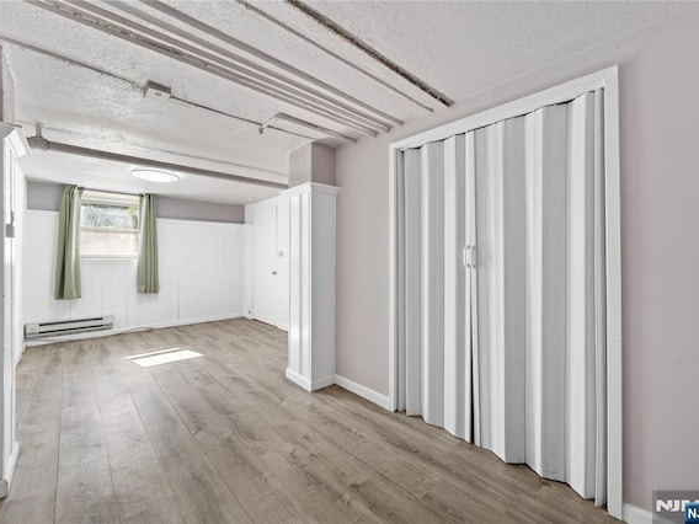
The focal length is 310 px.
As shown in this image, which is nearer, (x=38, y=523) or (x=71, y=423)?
(x=38, y=523)

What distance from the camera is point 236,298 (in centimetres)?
631

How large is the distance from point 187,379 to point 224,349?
1039mm

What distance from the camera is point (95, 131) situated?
2617 millimetres

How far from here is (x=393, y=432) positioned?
89.7 inches

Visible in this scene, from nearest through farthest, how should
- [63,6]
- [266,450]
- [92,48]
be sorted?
[63,6], [92,48], [266,450]

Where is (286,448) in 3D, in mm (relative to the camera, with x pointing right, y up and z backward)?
(-431, -1248, -2056)

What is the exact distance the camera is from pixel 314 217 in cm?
295

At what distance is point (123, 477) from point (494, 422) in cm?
227

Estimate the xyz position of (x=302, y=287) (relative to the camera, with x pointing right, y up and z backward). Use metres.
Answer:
(-0.48, -0.25, -3.06)

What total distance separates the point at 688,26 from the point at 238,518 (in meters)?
3.07

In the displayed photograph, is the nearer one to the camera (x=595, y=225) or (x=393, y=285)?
(x=595, y=225)

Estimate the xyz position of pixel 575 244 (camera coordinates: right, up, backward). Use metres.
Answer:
(1.21, 0.10, -1.73)

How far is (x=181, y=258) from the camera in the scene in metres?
5.61

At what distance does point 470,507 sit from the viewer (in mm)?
1601

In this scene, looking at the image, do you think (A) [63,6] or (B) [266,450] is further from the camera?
(B) [266,450]

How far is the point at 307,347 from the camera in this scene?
118 inches

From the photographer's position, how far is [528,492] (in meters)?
1.71

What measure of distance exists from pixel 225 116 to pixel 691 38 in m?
2.65

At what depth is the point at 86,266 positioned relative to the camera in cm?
470

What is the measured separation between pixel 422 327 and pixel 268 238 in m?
4.09

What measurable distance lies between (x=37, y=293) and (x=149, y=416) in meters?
3.55

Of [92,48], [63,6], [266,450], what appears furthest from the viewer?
[266,450]
